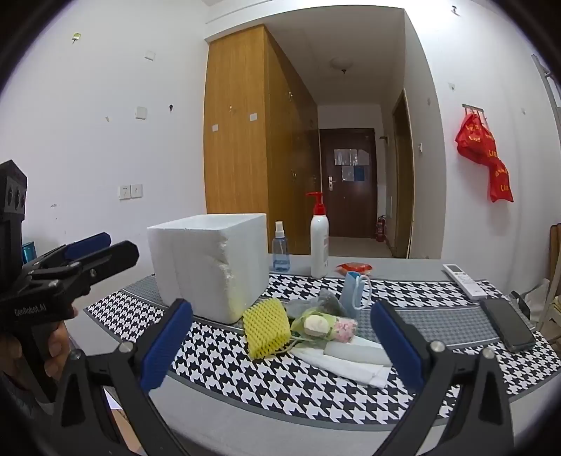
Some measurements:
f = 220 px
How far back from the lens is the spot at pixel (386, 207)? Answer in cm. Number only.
343.4
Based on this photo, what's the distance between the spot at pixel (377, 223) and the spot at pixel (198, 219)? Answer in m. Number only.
3.713
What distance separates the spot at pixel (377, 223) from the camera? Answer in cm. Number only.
363.1
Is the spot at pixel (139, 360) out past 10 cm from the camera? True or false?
false
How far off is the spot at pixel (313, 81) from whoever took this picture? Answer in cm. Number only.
252.7
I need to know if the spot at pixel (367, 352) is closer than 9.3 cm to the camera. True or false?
false
